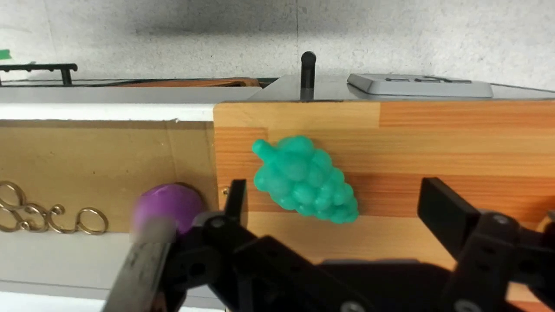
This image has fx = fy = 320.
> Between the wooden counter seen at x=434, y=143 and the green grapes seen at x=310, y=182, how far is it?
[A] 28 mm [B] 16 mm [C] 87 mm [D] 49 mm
[C]
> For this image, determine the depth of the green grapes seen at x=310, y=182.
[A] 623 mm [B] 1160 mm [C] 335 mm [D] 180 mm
[D]
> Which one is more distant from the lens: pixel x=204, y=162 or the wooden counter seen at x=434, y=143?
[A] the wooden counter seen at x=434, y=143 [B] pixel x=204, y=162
[B]
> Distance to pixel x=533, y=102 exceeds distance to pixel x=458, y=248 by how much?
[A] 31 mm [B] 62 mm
[B]
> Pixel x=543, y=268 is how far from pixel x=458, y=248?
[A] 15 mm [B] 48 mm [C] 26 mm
[C]
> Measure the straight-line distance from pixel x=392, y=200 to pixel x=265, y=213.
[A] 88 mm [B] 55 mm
[A]
